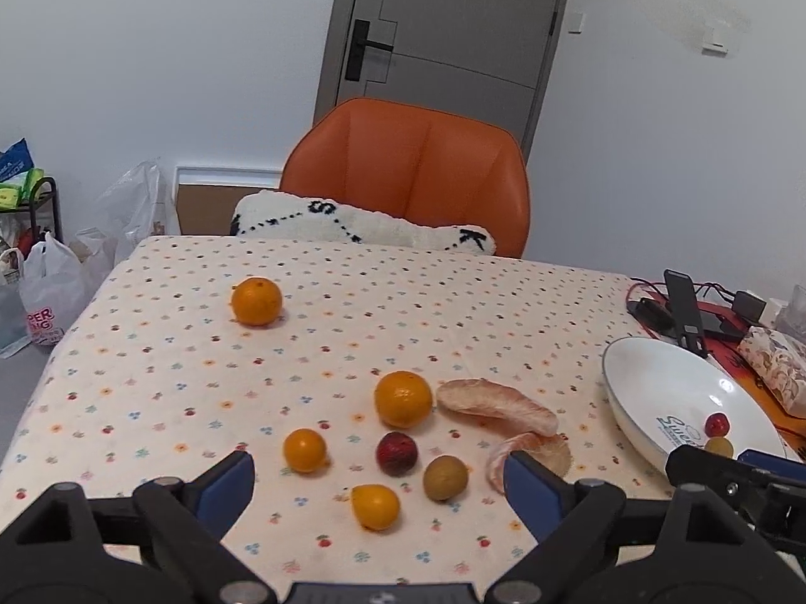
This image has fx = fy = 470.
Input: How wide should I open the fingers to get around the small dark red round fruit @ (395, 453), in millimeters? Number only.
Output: 25
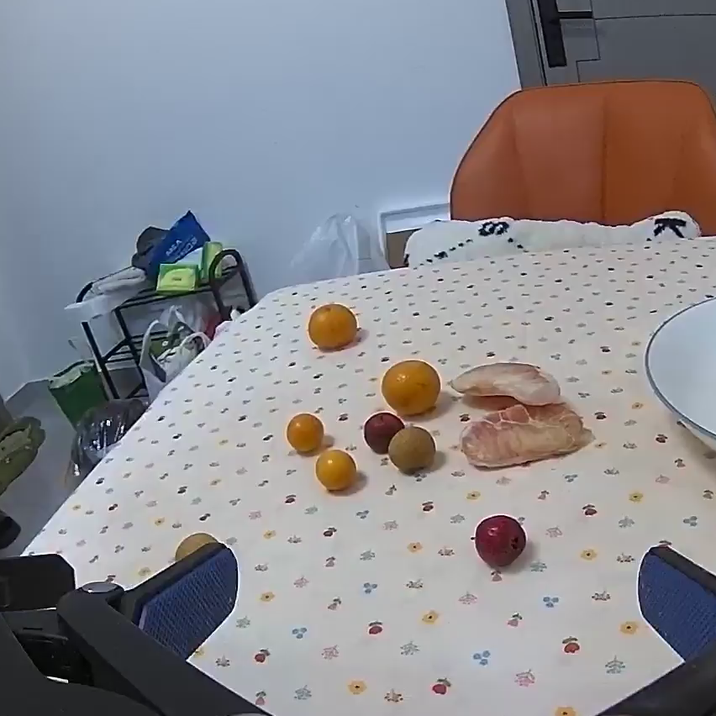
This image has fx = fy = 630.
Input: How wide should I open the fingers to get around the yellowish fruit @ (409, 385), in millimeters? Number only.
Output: 39
